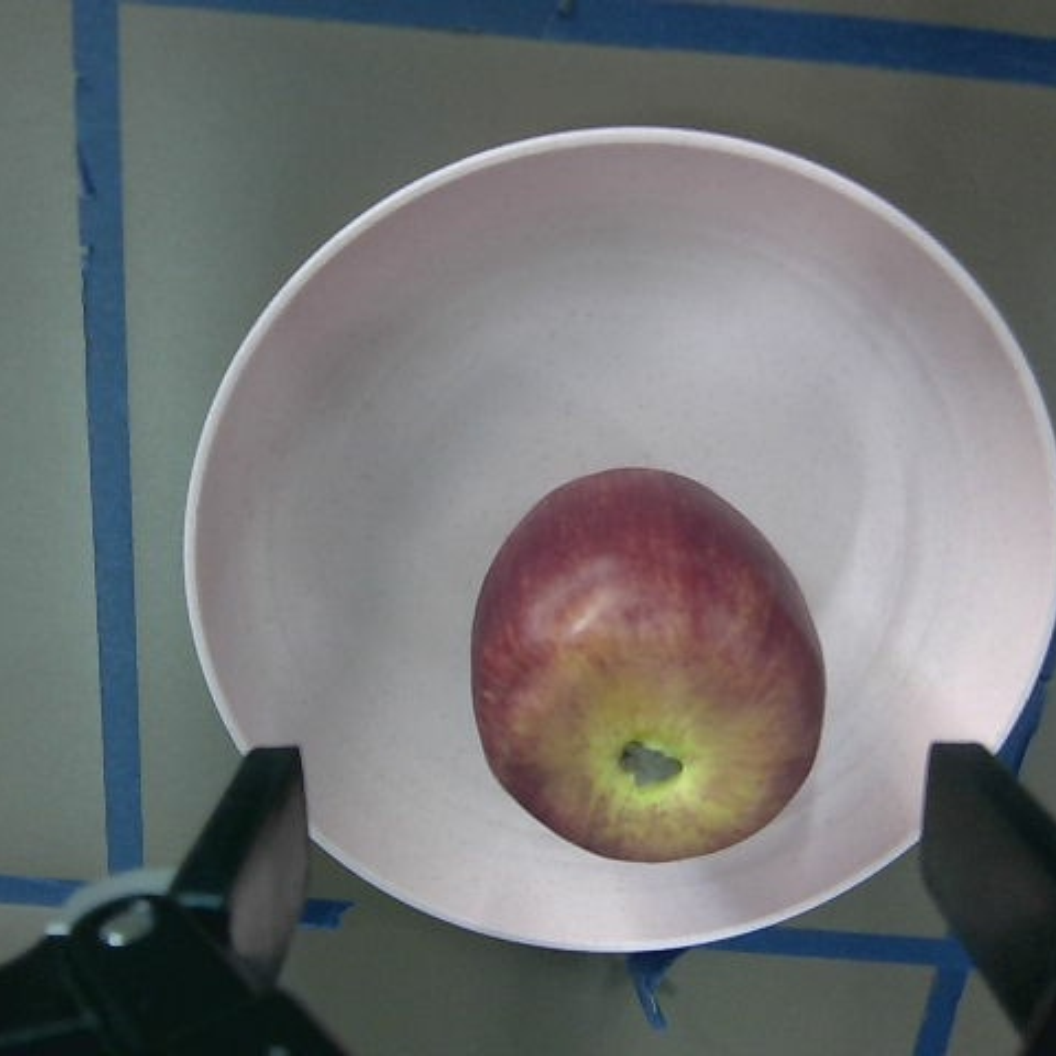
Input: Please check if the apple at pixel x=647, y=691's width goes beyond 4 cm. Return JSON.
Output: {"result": true}
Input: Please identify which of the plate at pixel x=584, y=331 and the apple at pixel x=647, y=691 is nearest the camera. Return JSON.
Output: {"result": "apple"}
